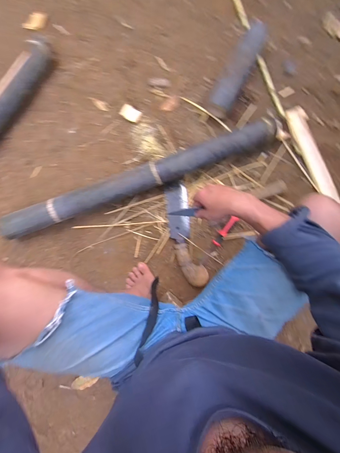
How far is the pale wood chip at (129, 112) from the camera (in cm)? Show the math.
Endpoints: (121, 108), (139, 120)
Physical size ≈ 8.0 cm
Apparent size = √((139 − 121)² + (120 − 108)²) = 22 px
Focal length ≈ 220 px
Distance from the camera = focal length × physical size / apparent size = 220 × 8.0 / 22 = 80.0 cm
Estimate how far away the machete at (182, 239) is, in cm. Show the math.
Endpoints: (171, 184), (198, 287)
Physical size ≈ 36.2 cm
Apparent size = √((198 − 171)² + (287 − 184)²) = 106 px
Distance from the camera = focal length × physical size / apparent size = 220 × 36.2 / 106 = 75.1 cm
